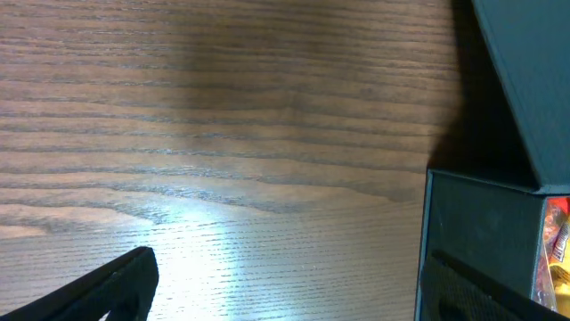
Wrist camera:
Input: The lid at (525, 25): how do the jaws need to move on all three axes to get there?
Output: right: 14.0 centimetres, up: 7.0 centimetres and forward: 11.5 centimetres
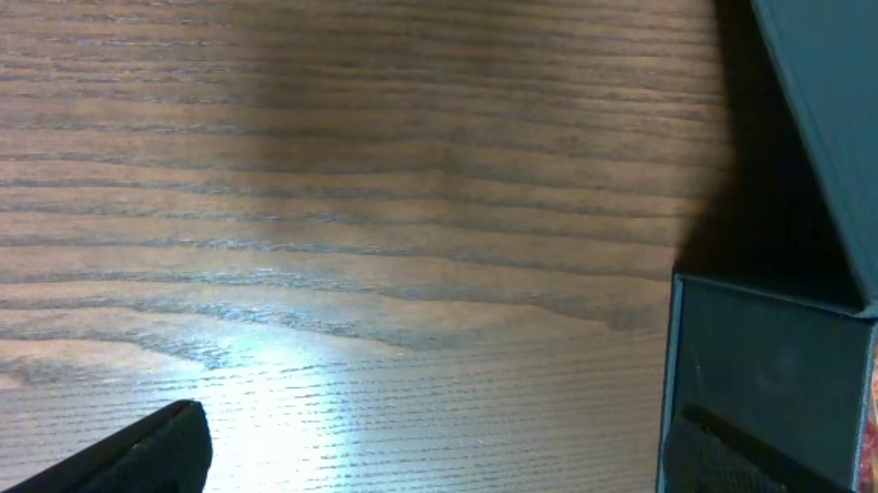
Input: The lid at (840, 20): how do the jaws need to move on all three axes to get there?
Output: right: 14.1 centimetres, up: 6.9 centimetres and forward: 11.8 centimetres
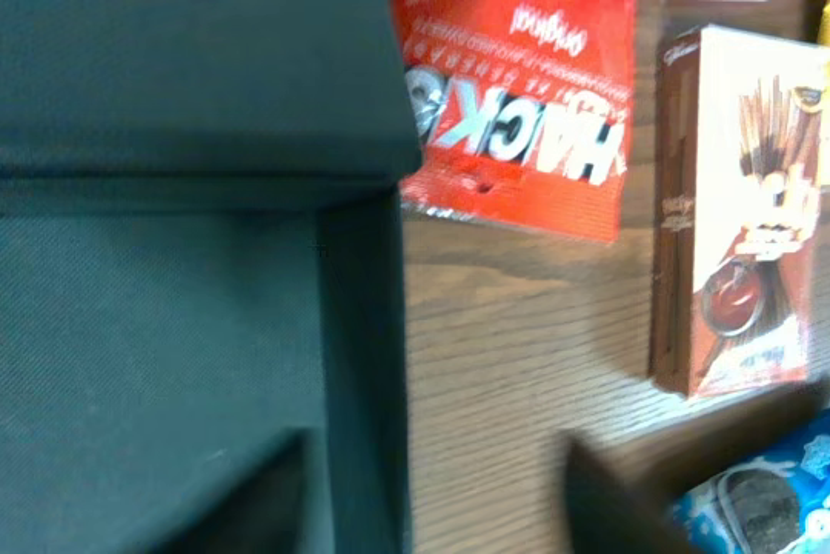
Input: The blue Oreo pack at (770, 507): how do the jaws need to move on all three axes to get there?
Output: right: 14.4 centimetres, down: 10.6 centimetres and forward: 7.4 centimetres
